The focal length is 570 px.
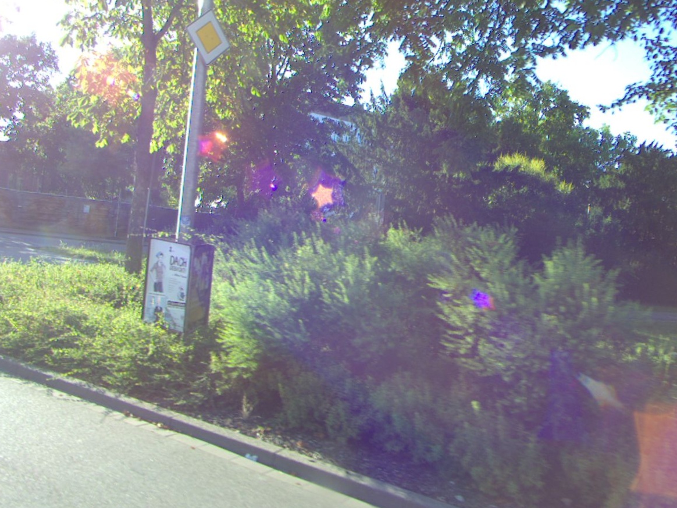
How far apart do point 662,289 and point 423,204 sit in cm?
1949

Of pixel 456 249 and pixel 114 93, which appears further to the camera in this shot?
pixel 114 93

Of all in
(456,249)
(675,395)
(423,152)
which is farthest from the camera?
(423,152)

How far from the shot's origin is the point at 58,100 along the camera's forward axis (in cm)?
5990

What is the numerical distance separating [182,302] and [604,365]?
3990mm

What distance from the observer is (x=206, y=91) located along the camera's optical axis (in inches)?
242

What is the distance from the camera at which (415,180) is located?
943 inches

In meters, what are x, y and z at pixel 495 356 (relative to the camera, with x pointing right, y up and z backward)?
(1.03, -0.65, -3.70)

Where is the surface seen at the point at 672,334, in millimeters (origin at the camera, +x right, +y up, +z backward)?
(10466, -2435, -17286)

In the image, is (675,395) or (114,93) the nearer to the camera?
(675,395)

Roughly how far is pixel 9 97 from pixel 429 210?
151 feet

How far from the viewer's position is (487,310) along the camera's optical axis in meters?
3.83

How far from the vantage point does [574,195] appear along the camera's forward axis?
3306 cm

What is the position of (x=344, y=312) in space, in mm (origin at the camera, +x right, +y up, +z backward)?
(50, -442, -4475)

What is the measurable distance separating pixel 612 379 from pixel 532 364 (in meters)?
0.58

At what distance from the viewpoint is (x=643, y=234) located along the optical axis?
3567 cm

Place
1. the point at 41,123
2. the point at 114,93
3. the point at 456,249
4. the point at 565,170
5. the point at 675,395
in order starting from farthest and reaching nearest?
the point at 41,123 > the point at 565,170 > the point at 114,93 > the point at 456,249 > the point at 675,395

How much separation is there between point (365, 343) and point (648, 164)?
36199 mm

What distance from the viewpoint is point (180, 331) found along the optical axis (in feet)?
19.4

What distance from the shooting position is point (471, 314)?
391 cm

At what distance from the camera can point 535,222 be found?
2553 cm

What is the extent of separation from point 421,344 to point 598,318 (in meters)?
2.09

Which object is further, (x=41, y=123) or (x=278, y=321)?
(x=41, y=123)
